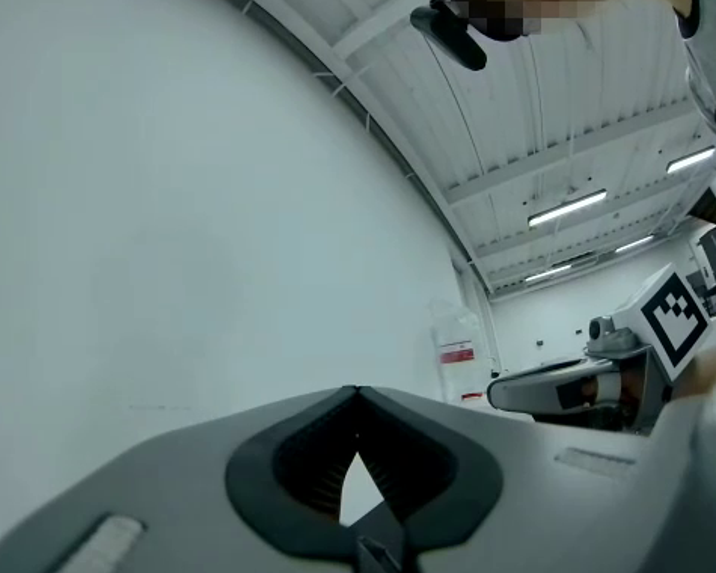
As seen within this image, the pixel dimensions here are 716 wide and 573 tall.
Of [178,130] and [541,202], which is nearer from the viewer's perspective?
[178,130]

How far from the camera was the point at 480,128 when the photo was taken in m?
1.561

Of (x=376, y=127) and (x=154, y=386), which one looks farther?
(x=376, y=127)

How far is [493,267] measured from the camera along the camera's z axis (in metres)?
4.199

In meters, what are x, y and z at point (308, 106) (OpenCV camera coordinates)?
(-0.230, -0.844, 0.888)

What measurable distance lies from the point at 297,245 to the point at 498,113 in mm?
2004

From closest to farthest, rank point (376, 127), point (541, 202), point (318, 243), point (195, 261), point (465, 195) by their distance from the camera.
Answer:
point (195, 261), point (318, 243), point (376, 127), point (465, 195), point (541, 202)

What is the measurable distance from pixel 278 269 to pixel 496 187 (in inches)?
92.67

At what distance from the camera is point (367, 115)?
1.351 meters

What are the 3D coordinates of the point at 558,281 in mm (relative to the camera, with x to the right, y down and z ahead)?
(4764, -108, 4440)

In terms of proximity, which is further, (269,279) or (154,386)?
(269,279)

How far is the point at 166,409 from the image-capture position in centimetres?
25.3

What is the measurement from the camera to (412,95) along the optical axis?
51.64 inches

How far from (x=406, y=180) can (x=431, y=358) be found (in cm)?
151.6

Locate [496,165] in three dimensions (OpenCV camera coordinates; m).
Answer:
(1.388, -1.206, 1.920)

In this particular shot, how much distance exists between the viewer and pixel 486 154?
1.811 metres

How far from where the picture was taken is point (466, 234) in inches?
120.03

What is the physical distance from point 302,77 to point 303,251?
1.075 metres

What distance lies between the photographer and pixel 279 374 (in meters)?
0.434

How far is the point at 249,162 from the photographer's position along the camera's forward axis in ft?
1.730

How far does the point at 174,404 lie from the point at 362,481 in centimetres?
50.1

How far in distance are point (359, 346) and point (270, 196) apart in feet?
1.621

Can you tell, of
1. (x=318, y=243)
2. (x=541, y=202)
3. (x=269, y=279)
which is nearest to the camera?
(x=269, y=279)
